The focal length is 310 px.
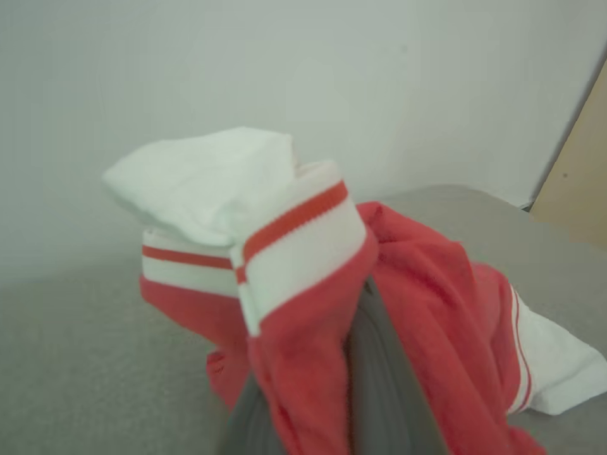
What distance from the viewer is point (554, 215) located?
102.2 centimetres

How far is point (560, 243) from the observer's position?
38.9cm

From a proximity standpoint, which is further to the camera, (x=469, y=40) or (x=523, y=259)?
(x=469, y=40)

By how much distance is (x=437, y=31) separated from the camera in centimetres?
52.2

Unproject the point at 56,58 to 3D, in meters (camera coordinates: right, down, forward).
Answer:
(-0.249, -0.171, 0.320)

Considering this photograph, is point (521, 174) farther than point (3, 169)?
Yes

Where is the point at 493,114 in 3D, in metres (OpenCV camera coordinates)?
(0.470, -0.280, 0.718)

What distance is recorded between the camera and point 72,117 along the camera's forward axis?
0.350 m

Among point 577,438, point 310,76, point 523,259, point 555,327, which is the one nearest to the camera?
point 577,438

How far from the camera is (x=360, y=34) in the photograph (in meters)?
0.461

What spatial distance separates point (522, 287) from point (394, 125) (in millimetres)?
397

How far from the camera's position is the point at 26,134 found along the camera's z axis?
0.336 meters

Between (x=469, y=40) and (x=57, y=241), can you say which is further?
(x=469, y=40)

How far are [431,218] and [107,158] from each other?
0.416 metres

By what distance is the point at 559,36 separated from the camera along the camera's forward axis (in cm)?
69.1

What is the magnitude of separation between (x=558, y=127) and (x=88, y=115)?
1237 millimetres

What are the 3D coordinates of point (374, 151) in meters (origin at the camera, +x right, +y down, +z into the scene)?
(0.141, -0.149, 0.592)

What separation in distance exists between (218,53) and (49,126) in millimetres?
206

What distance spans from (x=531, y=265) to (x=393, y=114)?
1.203 ft

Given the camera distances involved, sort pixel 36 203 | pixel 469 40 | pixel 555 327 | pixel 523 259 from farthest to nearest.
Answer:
pixel 469 40, pixel 36 203, pixel 523 259, pixel 555 327

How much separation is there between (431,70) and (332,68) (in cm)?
22.4

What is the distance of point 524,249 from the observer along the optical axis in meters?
0.355

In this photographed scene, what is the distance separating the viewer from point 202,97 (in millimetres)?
403
